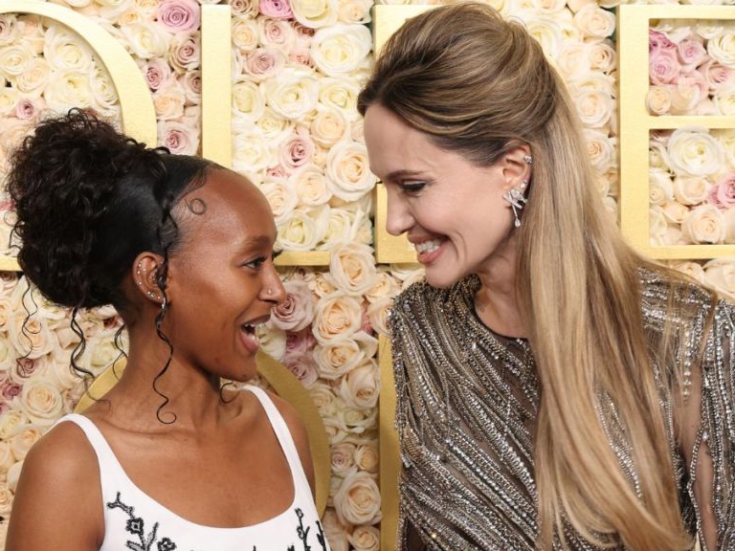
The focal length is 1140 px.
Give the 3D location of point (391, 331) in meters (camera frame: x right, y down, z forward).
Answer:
(0.05, 0.11, 2.15)

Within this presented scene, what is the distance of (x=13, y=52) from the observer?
2.50 meters

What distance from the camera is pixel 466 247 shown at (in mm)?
1845

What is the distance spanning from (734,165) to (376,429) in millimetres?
1056

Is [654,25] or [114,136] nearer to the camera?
[114,136]

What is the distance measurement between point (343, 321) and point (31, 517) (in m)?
1.10

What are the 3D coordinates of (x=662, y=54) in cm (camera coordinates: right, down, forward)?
(70, -53, 268)

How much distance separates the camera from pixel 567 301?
72.6 inches

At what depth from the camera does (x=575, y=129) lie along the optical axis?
1883mm

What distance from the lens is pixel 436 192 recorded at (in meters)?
1.82

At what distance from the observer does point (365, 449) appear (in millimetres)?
2634

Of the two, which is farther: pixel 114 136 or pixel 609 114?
pixel 609 114

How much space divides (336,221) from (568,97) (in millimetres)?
817

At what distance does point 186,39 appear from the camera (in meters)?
2.55

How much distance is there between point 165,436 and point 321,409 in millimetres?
890

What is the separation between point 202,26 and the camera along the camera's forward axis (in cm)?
253

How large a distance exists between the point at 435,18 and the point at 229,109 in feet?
2.53

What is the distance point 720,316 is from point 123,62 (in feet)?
4.57

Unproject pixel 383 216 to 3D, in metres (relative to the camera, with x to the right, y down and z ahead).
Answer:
(0.04, -0.13, 2.57)

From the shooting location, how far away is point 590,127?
264 cm

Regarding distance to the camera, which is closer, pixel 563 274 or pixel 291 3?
pixel 563 274
